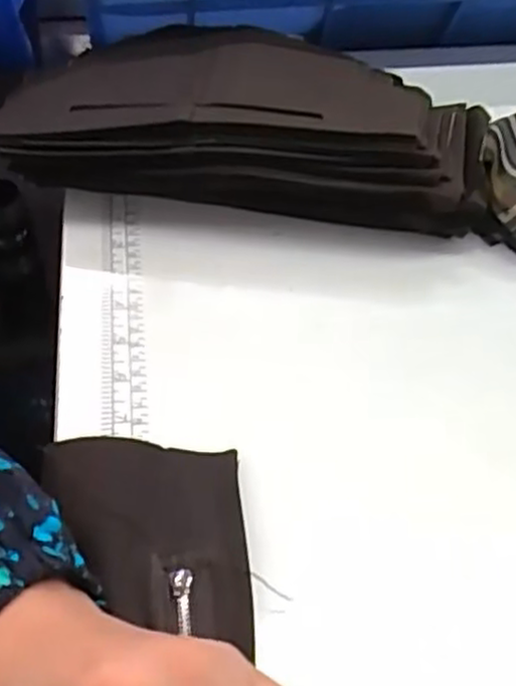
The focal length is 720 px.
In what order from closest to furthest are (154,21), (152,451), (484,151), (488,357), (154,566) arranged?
(154,566)
(152,451)
(488,357)
(484,151)
(154,21)

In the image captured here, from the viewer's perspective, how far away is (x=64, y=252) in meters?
0.434

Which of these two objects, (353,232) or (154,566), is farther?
(353,232)

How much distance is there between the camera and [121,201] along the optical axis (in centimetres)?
46.1

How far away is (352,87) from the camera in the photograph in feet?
1.681

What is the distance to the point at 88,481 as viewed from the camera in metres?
0.330

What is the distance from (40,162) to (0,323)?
0.639 meters

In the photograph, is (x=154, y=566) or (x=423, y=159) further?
(x=423, y=159)

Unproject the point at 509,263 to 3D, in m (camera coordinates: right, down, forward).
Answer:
(0.157, -0.050, 0.447)

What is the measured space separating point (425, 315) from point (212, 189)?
149 millimetres

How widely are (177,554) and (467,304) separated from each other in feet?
0.711

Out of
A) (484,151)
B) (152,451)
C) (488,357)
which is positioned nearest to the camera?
(152,451)

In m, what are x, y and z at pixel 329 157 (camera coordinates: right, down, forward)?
(0.042, -0.110, 0.420)

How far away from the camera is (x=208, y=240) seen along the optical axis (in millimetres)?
453

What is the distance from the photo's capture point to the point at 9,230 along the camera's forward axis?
876 mm

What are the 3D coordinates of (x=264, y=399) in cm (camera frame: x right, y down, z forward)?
(0.3, 3.2, 41.3)

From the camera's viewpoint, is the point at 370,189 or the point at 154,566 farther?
the point at 370,189

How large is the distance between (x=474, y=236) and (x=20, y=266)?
27.37 inches

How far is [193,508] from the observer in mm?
326

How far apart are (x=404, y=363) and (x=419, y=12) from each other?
0.343 meters

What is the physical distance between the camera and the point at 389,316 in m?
0.408

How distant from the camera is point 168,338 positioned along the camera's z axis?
42.9 cm

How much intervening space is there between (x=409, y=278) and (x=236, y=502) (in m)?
0.178
